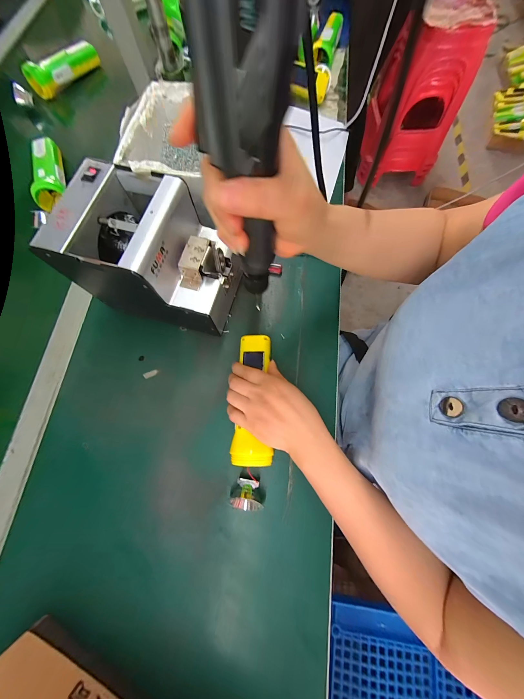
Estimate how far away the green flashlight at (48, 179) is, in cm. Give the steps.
Endpoints: (49, 137), (47, 212)
True size ≈ 13.8 cm
Apparent size = √((49 - 47)² + (212 - 137)²) = 75 px
Focal length ≈ 240 px
Distance = focal length × true size / apparent size = 240 × 13.8 / 75 = 44.2 cm
